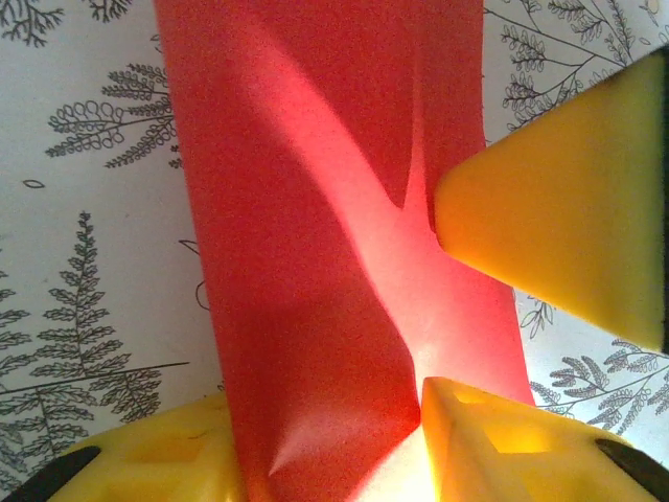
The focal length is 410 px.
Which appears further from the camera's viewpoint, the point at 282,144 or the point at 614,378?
the point at 614,378

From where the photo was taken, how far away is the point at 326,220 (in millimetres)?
98

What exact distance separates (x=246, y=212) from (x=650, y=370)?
0.163 metres

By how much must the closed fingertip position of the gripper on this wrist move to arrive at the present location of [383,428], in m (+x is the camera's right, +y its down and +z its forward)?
(0.010, 0.010, 0.009)

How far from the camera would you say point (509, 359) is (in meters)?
0.124

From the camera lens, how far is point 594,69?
0.468 ft

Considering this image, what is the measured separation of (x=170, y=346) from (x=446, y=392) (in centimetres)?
5.9

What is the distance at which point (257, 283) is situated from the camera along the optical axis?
0.302 ft

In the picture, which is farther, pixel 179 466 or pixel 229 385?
pixel 229 385

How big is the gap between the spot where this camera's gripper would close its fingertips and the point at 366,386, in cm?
0.9

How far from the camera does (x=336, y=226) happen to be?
9.9 centimetres

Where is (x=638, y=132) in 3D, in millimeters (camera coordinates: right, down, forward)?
(36, -14, 48)

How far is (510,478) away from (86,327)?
81 millimetres

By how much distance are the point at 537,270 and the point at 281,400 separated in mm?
60

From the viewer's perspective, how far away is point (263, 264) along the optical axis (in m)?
0.092

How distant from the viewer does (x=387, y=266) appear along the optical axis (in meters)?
0.105

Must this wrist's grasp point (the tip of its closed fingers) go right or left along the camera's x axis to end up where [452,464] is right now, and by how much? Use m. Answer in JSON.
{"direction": "right", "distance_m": 0.018}

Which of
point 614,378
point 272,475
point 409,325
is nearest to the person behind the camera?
point 272,475

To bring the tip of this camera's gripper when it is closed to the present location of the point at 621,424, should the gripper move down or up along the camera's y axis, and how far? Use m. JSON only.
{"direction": "down", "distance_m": 0.029}

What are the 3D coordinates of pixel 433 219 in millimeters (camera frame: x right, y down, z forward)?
(26, -9, 110)

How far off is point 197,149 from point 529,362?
0.116 m

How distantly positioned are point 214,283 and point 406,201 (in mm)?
53

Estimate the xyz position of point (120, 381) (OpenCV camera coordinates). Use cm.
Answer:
(-4.5, 2.7, 8.4)

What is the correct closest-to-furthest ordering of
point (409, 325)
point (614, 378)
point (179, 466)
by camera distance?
point (179, 466)
point (409, 325)
point (614, 378)

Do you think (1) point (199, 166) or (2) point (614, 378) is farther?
(2) point (614, 378)

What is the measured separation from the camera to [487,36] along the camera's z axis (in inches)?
4.86

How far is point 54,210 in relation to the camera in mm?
80
